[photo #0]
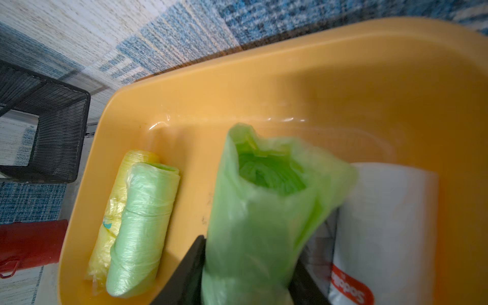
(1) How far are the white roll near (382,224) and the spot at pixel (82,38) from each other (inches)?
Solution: ~11.6 inches
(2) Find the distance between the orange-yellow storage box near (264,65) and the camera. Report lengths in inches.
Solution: It's roughly 4.5 inches from the lens.
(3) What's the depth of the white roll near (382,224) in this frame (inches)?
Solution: 3.4 inches or so.
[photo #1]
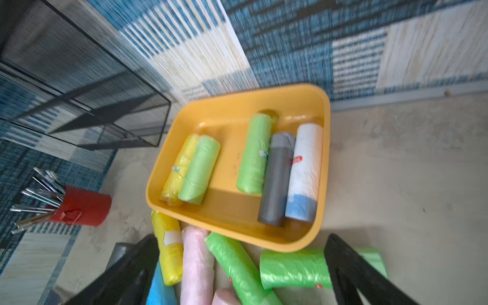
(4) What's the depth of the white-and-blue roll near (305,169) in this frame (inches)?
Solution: 10.4 inches, roughly.
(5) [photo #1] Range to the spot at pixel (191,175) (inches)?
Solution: I'd say 14.0 inches.
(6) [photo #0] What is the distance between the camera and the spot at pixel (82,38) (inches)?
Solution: Roughly 7.1 inches.
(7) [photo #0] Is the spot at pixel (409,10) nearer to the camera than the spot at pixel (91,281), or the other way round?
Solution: It's the spot at pixel (409,10).
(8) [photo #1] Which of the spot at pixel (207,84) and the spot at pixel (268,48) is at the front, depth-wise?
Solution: It looks like the spot at pixel (268,48) is nearer.
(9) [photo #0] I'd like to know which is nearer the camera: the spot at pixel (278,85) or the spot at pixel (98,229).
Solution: The spot at pixel (278,85) is nearer the lens.
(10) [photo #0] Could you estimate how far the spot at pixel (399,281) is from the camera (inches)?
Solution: Its depth is about 3.1 inches.
